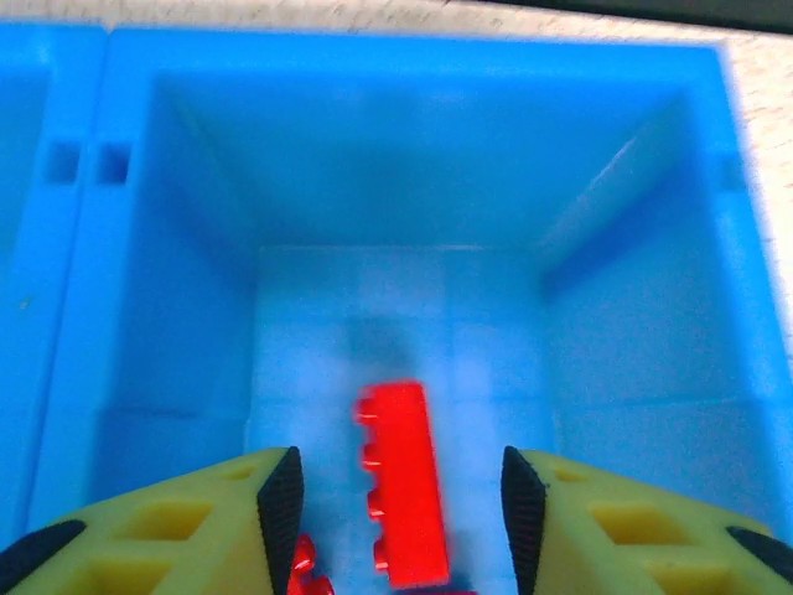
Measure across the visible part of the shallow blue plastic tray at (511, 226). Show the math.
True span ≈ 15.0 cm
Edges: (65, 304), (778, 328)
Apparent span = sqrt((778 - 65)^2 + (328 - 304)^2) = 713 px
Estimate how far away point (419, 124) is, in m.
0.133
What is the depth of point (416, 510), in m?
0.156
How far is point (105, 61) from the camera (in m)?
0.110
